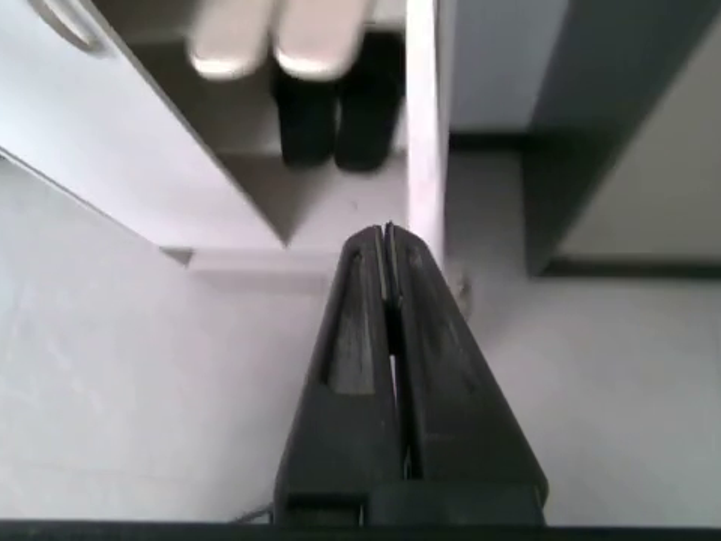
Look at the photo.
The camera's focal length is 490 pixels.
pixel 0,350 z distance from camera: 116 centimetres.
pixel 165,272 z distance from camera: 114 centimetres.
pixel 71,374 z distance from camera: 111 centimetres.
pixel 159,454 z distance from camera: 104 centimetres.
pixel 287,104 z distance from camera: 74 centimetres.
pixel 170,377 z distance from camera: 107 centimetres.
